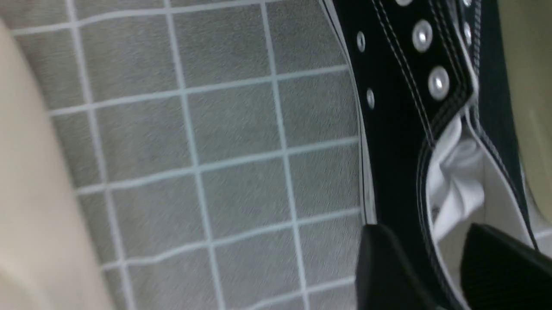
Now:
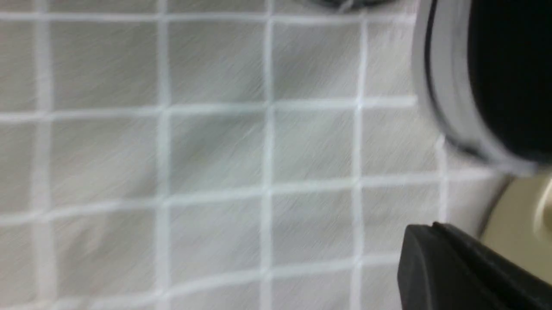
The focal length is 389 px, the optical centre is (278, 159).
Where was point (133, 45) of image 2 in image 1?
out of view
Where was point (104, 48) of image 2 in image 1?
out of view
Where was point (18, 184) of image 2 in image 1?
out of view
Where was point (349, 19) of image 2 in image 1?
out of view
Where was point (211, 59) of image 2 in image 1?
out of view
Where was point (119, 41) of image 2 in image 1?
out of view
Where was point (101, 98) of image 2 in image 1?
out of view
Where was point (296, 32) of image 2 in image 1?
out of view
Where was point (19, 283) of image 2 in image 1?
out of view
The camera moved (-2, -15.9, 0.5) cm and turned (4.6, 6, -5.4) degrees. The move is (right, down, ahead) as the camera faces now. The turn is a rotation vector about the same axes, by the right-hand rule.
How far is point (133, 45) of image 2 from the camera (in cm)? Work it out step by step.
In image 1: out of view, so can't triangulate
Depth by eye ≈ 17.4 cm
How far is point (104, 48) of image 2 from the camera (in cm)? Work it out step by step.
In image 1: out of view, so can't triangulate
Depth by eye ≈ 17.1 cm
